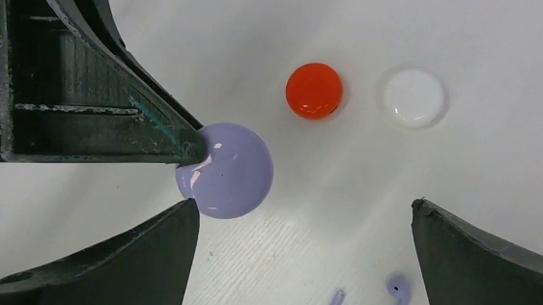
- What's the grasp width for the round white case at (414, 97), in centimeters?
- 4.9 cm
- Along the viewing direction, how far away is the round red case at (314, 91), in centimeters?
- 31.4 cm
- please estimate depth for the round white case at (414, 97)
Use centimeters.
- 29.4 cm
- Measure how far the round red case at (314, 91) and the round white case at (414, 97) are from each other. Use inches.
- 3.2 in
